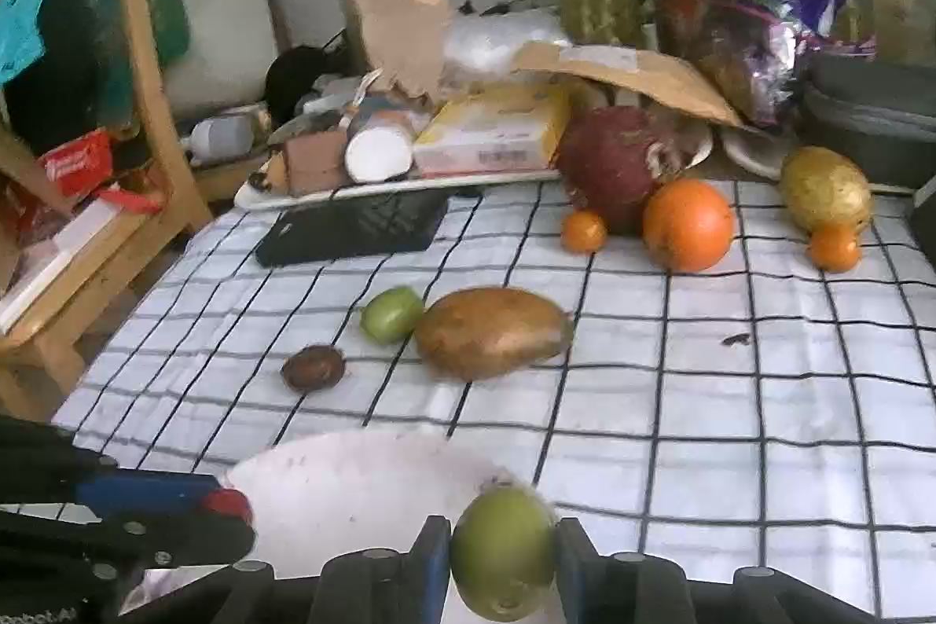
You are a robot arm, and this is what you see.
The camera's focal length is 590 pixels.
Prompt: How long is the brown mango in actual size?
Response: Roughly 7.4 cm

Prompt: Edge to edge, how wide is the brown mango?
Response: Roughly 4.3 cm

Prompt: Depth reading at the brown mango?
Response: Roughly 27.1 cm

